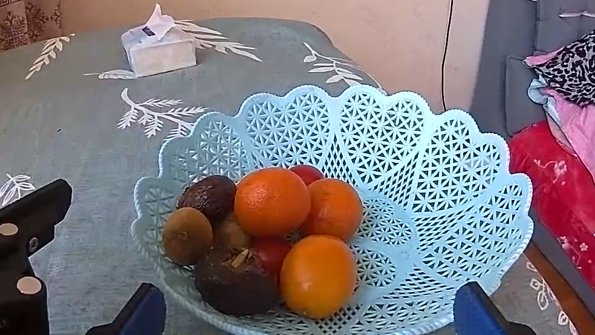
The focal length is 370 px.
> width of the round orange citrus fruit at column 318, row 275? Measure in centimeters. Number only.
3.5
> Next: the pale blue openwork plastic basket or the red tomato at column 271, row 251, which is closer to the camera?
red tomato
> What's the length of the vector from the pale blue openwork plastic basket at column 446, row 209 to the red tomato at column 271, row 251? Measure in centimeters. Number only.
11.4
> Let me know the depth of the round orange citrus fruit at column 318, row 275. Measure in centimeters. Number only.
16.5
